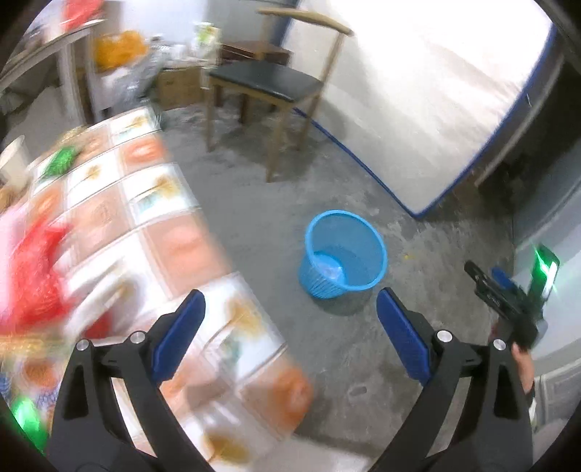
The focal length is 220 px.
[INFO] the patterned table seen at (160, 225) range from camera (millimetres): 217
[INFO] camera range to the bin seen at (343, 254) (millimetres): 790
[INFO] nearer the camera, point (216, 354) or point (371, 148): point (216, 354)
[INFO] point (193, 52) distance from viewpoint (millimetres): 1071
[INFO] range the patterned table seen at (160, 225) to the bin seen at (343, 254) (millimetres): 669
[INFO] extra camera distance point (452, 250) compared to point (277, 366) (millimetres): 888
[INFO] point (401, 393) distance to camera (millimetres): 586
